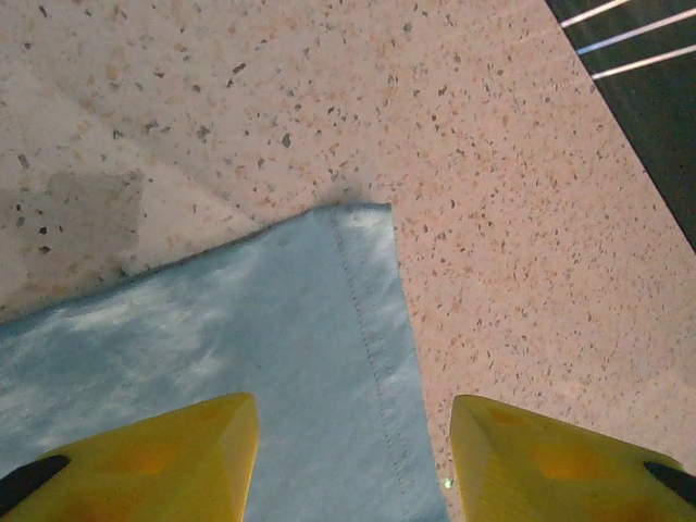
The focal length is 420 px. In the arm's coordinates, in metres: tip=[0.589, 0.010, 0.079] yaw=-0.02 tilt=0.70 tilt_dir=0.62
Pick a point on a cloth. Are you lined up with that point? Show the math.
Cloth: pixel (290, 314)
Going straight down, the gripper lands at: (254, 348)
Error right in the picture ≈ 0.013 m
Error up in the picture ≈ 0.010 m
Picture right, in the arm's axes = (cos(yaw), sin(yaw)) = (cos(-0.02), sin(-0.02)) = (1.000, -0.020)
Picture up, in the arm's axes = (-sin(yaw), cos(yaw)) = (0.020, 1.000)
Move = error right · picture right + error up · picture up = 0.013 · (1.000, -0.020) + 0.010 · (0.020, 1.000) = (0.013, 0.010) m
New position = tip + move = (0.589, 0.010) + (0.013, 0.010) = (0.602, 0.020) m
Distance to move = √(0.013² + 0.010²) = 0.016 m
Lined up (within 0.02 m)? 0.016 < 0.02, so yes
